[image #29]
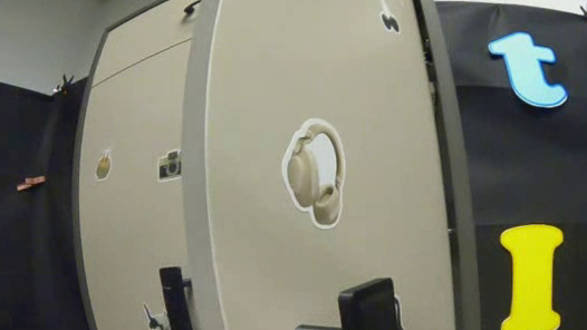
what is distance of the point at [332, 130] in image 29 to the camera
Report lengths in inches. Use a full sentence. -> In camera coordinates, the point at [332, 130] in image 29 has a depth of 6.3 inches.
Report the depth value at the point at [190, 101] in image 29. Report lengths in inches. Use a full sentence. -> Measured from the camera, the point at [190, 101] in image 29 is 4.5 inches away.
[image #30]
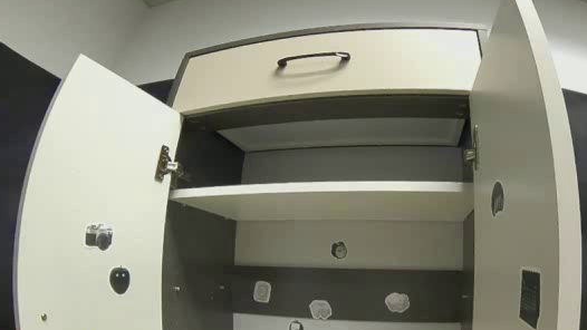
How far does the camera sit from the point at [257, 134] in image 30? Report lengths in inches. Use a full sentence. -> Looking through the camera, the point at [257, 134] in image 30 is about 27.1 inches away.
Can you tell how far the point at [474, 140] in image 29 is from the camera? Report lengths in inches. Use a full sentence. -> The distance from the camera to the point at [474, 140] in image 29 is 29.0 inches.
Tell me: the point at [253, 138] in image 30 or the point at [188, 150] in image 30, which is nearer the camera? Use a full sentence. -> Looking at the point at [253, 138] in image 30 and the point at [188, 150] in image 30, the camera sits closer to the point at [188, 150] in image 30.
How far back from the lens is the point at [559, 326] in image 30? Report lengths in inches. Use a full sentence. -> Measured from the camera, the point at [559, 326] in image 30 is 5.0 inches away.
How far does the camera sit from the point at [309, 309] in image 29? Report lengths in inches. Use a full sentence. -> The camera sees the point at [309, 309] in image 29 at a depth of 4.8 inches.
